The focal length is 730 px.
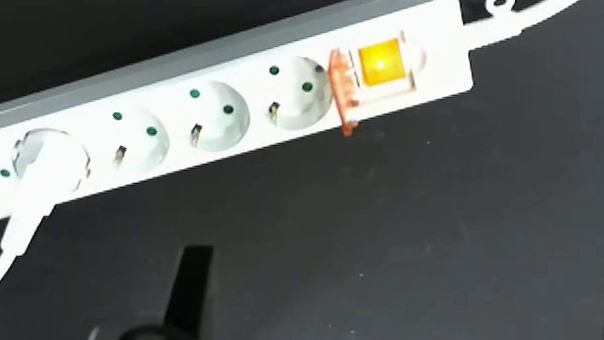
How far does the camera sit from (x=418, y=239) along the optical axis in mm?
446

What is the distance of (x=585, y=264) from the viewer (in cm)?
46.2

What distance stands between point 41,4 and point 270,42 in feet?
0.382

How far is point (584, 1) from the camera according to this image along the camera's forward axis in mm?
377

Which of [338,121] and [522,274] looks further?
[522,274]

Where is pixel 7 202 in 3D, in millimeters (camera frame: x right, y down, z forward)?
(-156, 17, 383)

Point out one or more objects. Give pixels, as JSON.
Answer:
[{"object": "clear reddish switch cover", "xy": [345, 92]}]

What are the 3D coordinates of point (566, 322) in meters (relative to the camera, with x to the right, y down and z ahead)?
(0.174, 0.101, 0.487)

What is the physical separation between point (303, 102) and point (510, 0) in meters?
0.110

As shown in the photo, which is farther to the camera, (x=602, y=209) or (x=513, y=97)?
(x=602, y=209)

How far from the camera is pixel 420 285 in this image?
464 millimetres

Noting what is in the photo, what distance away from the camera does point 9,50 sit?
1.224 feet

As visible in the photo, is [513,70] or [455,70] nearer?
[455,70]

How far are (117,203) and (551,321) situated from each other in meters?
0.290

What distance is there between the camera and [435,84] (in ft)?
1.166

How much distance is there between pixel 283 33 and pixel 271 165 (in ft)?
0.291

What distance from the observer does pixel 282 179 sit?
42.0 cm

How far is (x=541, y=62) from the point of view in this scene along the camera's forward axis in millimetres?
392
